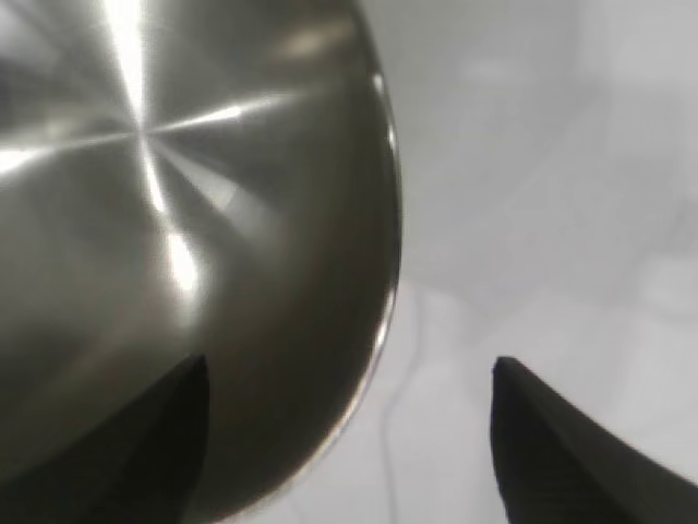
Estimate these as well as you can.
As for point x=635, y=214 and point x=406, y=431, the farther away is point x=406, y=431.
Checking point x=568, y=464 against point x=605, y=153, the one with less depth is point x=568, y=464.
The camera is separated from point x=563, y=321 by 24.3 cm.
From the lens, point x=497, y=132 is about 22.3 cm away.
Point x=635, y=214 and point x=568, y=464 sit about 16.5 cm from each other.
